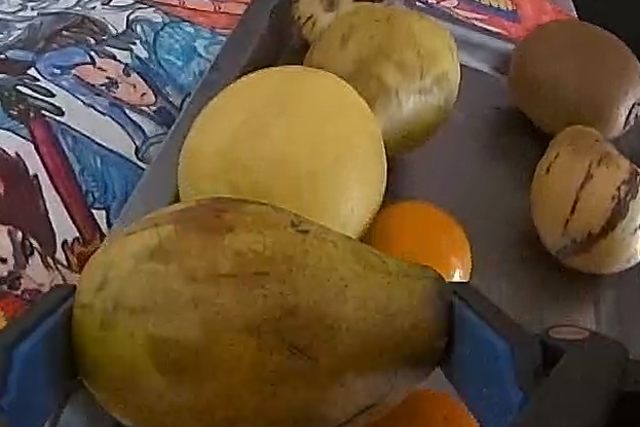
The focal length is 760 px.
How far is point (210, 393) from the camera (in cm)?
11.5
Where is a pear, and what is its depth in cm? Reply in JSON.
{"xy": [255, 326], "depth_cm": 11.7}
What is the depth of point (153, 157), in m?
0.23
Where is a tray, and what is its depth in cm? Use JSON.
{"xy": [471, 151], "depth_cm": 29.4}
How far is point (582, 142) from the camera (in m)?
0.24
